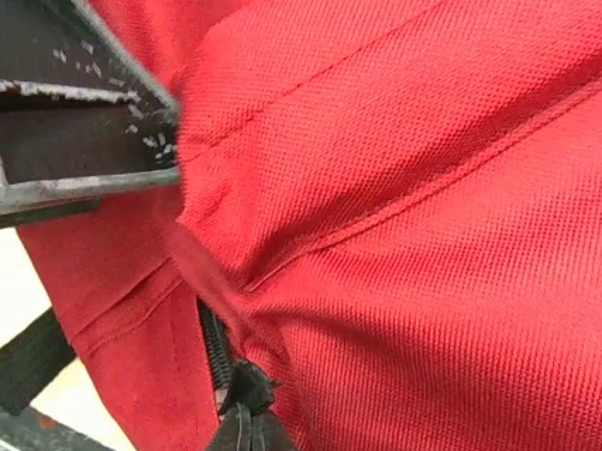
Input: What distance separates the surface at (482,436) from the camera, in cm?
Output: 13.5 centimetres
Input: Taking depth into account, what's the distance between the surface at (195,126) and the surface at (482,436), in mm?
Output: 104 millimetres
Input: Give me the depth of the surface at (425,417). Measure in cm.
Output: 14.0 centimetres
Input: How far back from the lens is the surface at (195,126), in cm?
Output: 16.4 centimetres
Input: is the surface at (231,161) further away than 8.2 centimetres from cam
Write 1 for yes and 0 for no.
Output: 1
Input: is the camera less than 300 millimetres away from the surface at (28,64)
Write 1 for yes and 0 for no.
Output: 1
